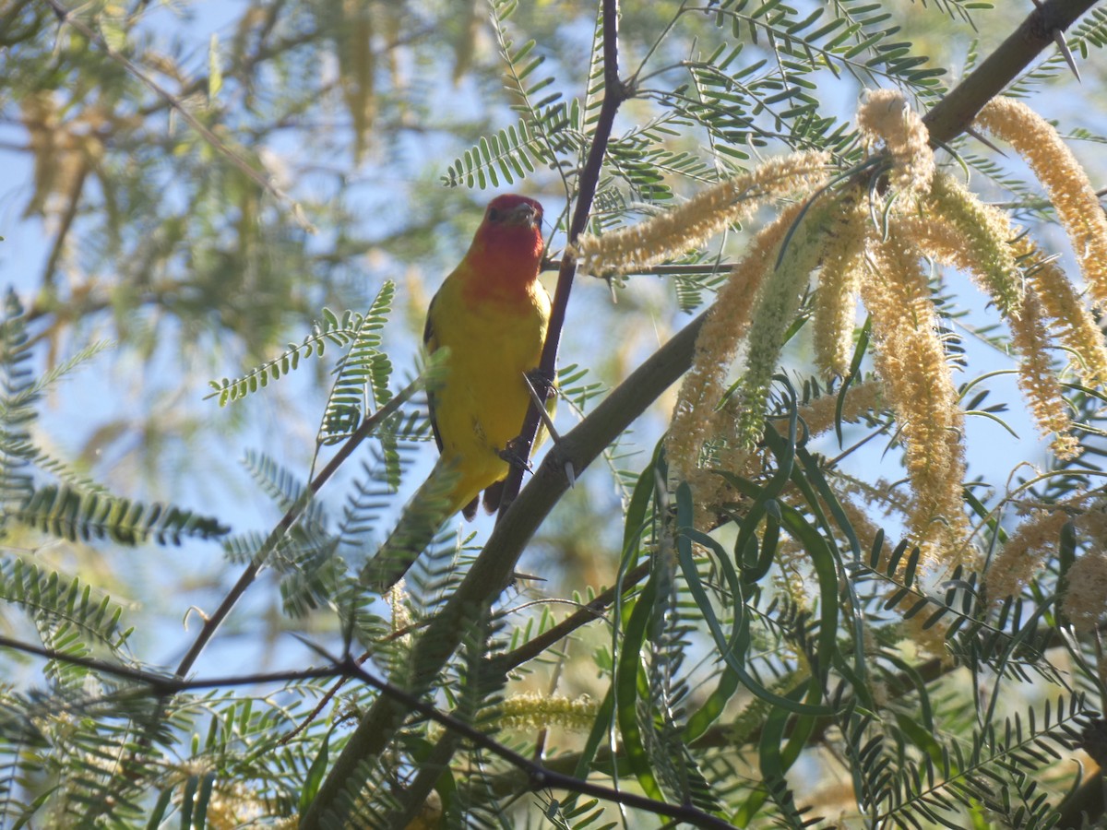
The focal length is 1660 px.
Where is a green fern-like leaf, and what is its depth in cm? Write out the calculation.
Position in the image: (111, 518)
Edge pixels: (13, 509), (228, 529)
Span in pixels = sqrt((228 - 13)^2 + (529 - 509)^2) = 216 px
Actual span ≈ 7.5 cm
Depth = focal length * actual span / span in pixels = 1660 * 7.5 / 216 = 57.6 cm
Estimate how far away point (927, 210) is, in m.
0.678
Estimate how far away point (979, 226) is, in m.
0.650
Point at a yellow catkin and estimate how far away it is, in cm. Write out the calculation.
Position in the image: (917, 392)
Edge pixels: (890, 237), (950, 563)
Span in pixels = sqrt((950 - 890)^2 + (563 - 237)^2) = 331 px
Actual span ≈ 13.2 cm
Depth = focal length * actual span / span in pixels = 1660 * 13.2 / 331 = 66.2 cm
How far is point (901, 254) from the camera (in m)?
0.665
